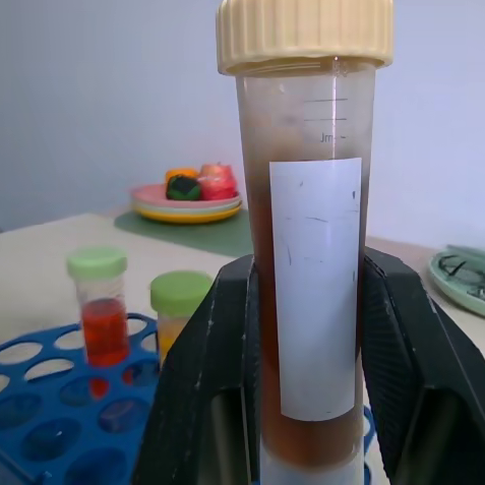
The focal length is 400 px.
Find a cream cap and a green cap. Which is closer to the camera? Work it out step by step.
Cream cap: at (258, 27), depth ≈ 6.7 cm
Green cap: at (177, 292), depth ≈ 20.2 cm
Compare the depths: 6.7 < 20.2
Answer: cream cap
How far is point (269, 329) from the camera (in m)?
0.088
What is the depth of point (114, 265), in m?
0.236
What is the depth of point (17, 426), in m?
0.207
